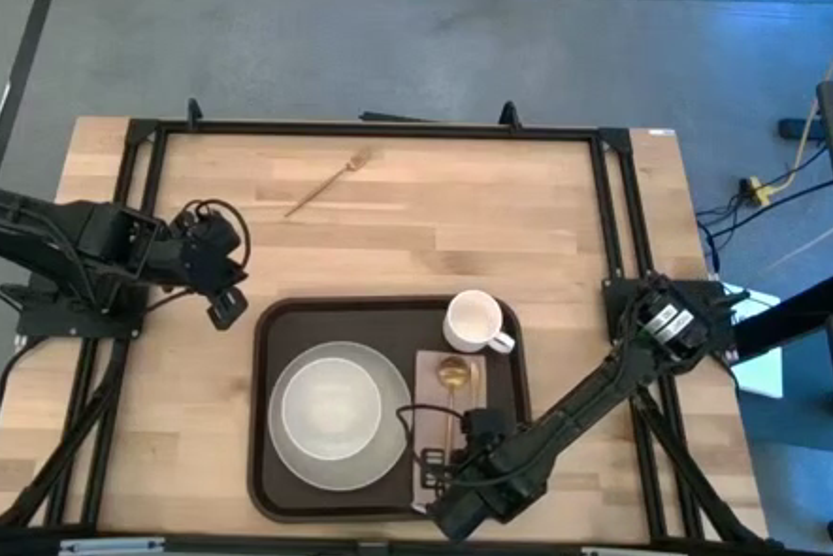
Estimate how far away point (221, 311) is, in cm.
78.6
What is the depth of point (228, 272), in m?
0.830
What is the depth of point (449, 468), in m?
0.862
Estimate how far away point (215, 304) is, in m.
0.793
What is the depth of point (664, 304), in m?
0.676
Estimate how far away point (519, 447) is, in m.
0.693
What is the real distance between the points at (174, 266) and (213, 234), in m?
0.111
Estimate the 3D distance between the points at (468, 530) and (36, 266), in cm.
67.7
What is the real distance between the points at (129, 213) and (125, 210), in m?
0.006
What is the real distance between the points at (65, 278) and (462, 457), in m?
0.643
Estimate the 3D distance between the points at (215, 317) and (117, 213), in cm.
19.0
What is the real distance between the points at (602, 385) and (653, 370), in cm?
5.5
